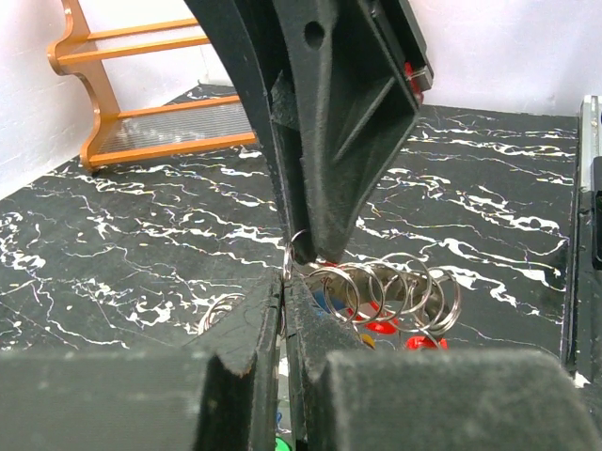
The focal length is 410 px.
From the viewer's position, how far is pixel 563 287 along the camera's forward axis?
357 mm

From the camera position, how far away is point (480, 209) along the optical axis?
0.45m

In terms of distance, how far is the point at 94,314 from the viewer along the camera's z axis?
0.38 metres

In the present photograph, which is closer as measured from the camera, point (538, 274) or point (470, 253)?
point (538, 274)

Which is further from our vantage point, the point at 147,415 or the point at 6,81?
the point at 6,81

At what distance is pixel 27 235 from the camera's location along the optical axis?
495 millimetres

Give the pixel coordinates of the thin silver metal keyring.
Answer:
(388, 286)

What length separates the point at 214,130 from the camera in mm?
666

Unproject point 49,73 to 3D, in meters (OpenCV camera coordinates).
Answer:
(-0.393, -0.237, 0.619)

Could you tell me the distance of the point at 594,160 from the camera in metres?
0.50

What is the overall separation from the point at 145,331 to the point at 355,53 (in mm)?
305

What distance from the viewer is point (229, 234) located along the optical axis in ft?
1.50

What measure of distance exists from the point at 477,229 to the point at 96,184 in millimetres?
507

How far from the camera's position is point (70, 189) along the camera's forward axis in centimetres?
57.7

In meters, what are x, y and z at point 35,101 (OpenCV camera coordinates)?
(-0.408, -0.192, 0.608)

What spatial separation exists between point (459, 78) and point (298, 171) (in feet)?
2.11

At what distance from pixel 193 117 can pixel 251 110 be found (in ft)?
1.95

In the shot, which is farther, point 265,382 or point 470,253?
point 470,253
